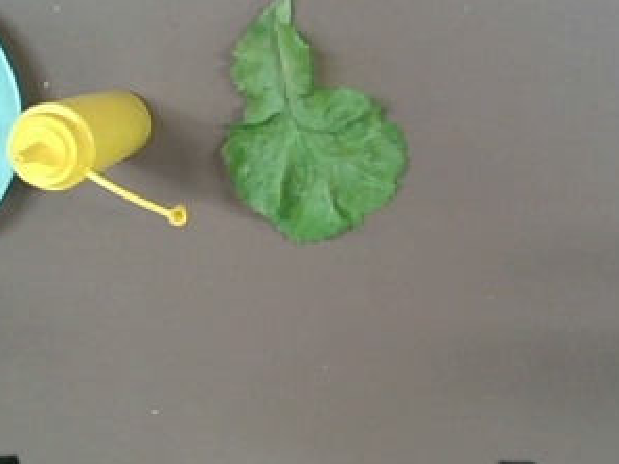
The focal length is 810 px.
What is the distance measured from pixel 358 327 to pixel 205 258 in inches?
4.83

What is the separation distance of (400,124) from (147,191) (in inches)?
7.34

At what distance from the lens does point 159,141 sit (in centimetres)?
57.3

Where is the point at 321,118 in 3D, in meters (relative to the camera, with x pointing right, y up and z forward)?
(0.008, 0.078, 0.552)

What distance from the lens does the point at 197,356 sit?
61.1cm

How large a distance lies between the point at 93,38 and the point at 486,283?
329 millimetres

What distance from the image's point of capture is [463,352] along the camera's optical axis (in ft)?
1.98

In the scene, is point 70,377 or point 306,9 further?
point 70,377

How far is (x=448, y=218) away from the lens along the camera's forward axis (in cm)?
57.9

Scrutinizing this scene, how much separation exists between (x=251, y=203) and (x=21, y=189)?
0.554 ft

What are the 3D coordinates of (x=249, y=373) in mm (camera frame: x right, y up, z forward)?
(-44, -105, 613)

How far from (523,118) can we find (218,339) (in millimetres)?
273

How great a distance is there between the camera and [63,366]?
2.025 feet

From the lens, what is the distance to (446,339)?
601 mm

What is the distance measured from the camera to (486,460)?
62.3cm

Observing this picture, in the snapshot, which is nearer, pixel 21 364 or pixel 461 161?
pixel 461 161

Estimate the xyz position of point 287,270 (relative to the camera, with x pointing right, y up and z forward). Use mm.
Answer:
(-16, -28, 593)

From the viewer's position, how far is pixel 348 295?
0.60 meters

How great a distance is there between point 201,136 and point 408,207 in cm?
15.5

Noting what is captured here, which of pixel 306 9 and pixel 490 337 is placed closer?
pixel 306 9

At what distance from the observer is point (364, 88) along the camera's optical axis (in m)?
0.56
